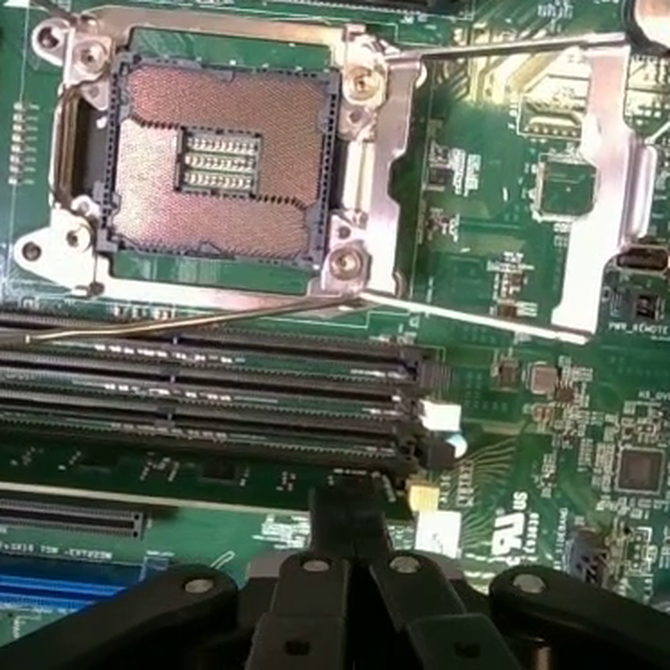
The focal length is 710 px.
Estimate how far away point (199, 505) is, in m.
0.157
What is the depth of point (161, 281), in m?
0.188
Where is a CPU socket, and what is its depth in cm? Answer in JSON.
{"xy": [188, 157], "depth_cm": 18.6}
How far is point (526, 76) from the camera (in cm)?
18.6
